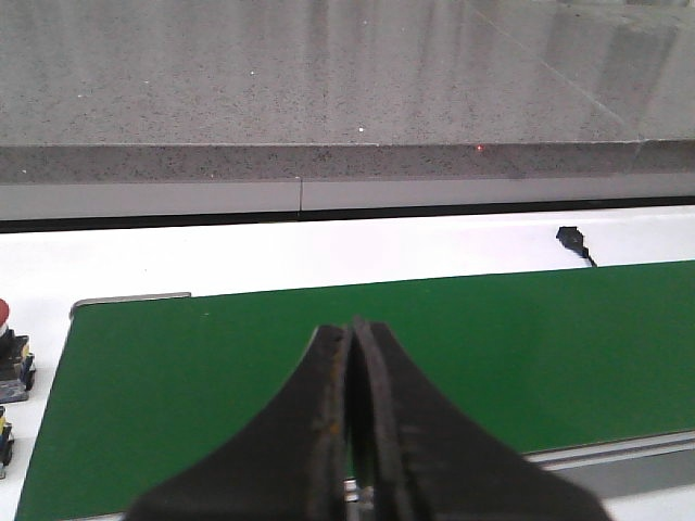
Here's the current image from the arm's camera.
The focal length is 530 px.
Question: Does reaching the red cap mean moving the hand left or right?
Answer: Compared with the jaws, the red cap is off to the left.

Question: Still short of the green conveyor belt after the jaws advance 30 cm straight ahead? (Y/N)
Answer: N

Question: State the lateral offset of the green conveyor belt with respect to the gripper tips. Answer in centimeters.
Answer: The side-to-side move that centers the gripper on the green conveyor belt is 14.9 cm to the right.

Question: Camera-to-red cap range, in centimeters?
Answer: From the lens, the red cap is about 36.2 cm away.

